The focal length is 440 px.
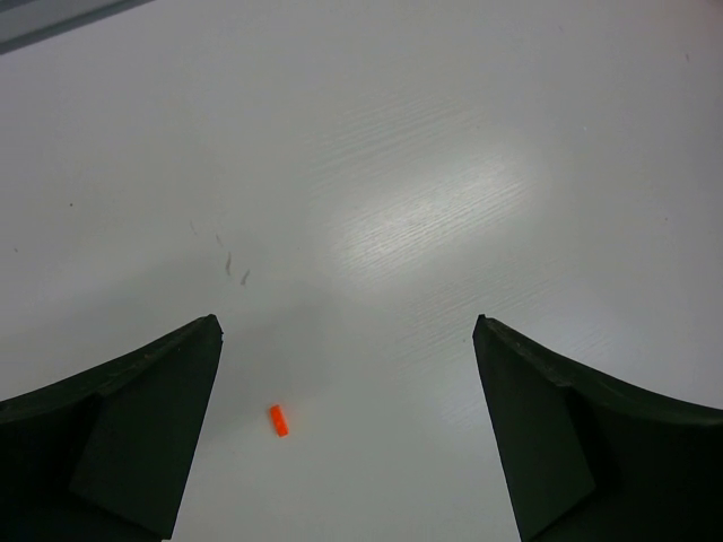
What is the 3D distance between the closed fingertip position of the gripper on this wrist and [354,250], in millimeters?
230

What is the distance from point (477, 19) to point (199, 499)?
0.474m

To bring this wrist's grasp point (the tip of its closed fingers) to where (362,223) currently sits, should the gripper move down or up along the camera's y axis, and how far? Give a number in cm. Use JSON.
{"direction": "up", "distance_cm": 6.0}

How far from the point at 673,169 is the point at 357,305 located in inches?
13.07

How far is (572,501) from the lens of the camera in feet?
0.268

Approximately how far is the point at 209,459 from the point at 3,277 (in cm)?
21.2

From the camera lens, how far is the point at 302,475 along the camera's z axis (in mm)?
373

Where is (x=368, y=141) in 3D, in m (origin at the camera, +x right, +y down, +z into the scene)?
(0.003, -0.110, 0.376)

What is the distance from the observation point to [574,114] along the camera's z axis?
1.328 feet

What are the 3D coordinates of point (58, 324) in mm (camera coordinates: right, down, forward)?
(-240, 41, 341)

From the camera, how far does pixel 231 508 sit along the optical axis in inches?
14.35

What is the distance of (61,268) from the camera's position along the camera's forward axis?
0.341 metres

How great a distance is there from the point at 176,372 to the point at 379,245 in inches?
10.82

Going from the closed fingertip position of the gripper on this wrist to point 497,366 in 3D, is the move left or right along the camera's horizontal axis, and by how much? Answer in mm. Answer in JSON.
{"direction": "right", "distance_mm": 44}

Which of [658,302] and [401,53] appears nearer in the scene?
[401,53]

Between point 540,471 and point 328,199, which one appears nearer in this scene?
point 540,471

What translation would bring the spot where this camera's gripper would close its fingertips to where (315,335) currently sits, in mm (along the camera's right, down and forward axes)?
(-35, 36, 223)

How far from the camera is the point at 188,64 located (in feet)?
1.156

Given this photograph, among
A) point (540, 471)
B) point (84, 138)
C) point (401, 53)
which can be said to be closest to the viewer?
point (540, 471)

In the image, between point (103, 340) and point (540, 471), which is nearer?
point (540, 471)

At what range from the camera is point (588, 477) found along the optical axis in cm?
7.6

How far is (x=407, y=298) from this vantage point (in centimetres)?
38.4

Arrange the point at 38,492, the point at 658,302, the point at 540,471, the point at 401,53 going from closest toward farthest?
1. the point at 38,492
2. the point at 540,471
3. the point at 401,53
4. the point at 658,302

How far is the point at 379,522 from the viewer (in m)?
0.384

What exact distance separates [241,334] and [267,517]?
0.156 meters

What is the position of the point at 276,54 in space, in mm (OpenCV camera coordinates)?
(-74, -179, 363)

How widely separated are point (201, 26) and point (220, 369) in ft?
0.913
